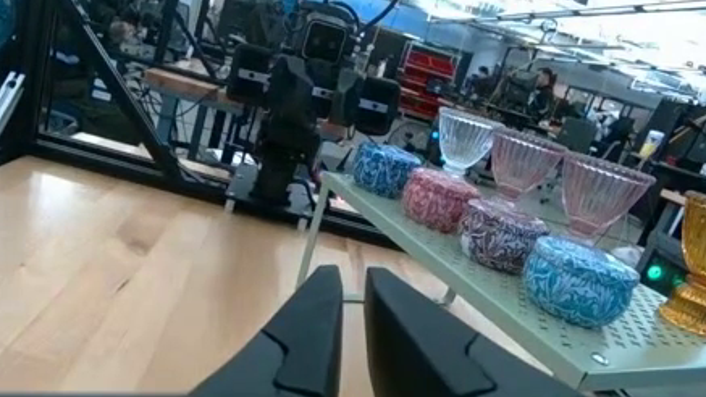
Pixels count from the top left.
[request] Give the lateral move that would center the gripper on the rack located at (522, 315).
(1) right: 11.5 cm
(2) left: 11.5 cm
[reply] (1)
[request] Determine the vertical component, in the gripper camera image, of the rack located at (522, 315)'s offset from the gripper's pointing line.
(1) up: 11.5 cm
(2) down: 11.5 cm
[reply] (2)
